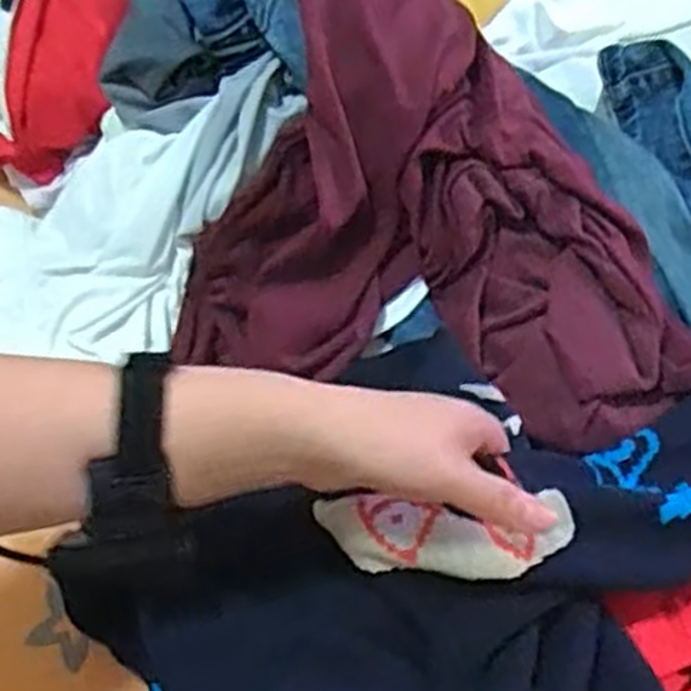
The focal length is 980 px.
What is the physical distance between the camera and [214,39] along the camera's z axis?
0.594 m

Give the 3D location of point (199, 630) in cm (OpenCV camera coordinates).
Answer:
(-7.3, 14.2, 48.2)

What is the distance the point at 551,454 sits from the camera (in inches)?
21.13

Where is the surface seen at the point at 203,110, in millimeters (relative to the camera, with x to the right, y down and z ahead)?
(-85, -140, 602)

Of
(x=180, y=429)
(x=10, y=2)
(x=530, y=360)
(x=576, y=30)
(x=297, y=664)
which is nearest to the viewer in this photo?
(x=180, y=429)

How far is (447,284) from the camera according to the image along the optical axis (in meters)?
0.608

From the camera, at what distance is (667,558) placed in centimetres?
49.8

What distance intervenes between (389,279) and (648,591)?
242mm

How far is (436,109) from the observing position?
59.5cm

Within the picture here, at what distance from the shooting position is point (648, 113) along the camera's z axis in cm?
69.2

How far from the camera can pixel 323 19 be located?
0.582m

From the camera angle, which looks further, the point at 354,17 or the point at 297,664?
the point at 354,17

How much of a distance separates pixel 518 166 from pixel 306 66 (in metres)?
0.141

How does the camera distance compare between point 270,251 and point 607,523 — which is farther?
point 270,251

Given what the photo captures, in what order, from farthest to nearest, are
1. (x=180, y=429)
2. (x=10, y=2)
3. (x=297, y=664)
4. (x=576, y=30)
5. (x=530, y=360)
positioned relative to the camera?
(x=576, y=30)
(x=10, y=2)
(x=530, y=360)
(x=297, y=664)
(x=180, y=429)

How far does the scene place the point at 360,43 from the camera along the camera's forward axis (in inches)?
22.96

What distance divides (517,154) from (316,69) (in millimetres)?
132

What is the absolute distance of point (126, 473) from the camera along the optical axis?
0.415m

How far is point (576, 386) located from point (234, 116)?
25.6 centimetres

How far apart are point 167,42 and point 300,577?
1.082 ft

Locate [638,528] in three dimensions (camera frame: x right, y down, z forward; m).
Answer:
(0.154, 0.096, 0.500)

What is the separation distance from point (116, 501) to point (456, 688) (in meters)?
0.192

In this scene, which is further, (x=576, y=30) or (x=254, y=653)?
(x=576, y=30)
